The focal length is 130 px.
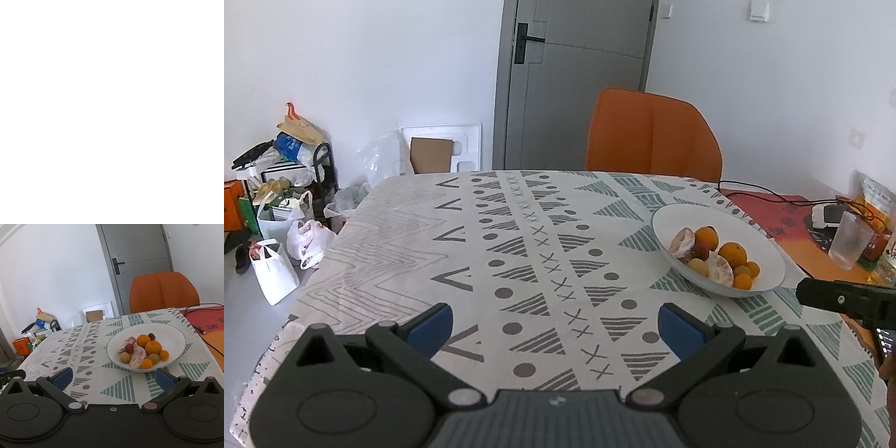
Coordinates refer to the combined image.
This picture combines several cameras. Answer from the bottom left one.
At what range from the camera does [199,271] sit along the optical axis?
0.858 meters

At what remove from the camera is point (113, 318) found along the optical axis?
0.612 m

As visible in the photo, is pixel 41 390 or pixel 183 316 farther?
pixel 183 316

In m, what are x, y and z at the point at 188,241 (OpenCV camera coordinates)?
(0.721, -0.902, 0.808)

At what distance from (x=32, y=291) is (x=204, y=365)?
7.521 ft

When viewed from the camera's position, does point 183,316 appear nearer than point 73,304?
Yes

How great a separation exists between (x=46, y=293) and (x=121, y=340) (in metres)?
1.861

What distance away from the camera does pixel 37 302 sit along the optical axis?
6.013 ft

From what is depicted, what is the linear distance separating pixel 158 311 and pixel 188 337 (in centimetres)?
26.3

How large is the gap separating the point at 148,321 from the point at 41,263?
6.292 ft

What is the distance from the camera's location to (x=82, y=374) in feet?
1.062

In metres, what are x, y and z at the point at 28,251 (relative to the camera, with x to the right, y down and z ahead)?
(-1.344, -1.360, 1.413)

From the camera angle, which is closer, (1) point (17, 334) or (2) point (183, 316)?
(2) point (183, 316)

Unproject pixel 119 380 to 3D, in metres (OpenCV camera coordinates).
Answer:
(0.015, 0.099, 0.276)

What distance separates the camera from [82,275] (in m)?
1.612

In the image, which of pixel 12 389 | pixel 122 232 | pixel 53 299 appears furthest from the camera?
pixel 53 299

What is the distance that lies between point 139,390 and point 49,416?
22.6 cm

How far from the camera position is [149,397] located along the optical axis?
217mm

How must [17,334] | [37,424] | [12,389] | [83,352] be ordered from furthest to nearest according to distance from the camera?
1. [17,334]
2. [83,352]
3. [12,389]
4. [37,424]

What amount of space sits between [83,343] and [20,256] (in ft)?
7.295

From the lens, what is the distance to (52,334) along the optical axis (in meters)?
0.671

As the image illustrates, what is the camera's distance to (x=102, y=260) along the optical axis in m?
1.499

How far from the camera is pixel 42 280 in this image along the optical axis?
165.8 centimetres
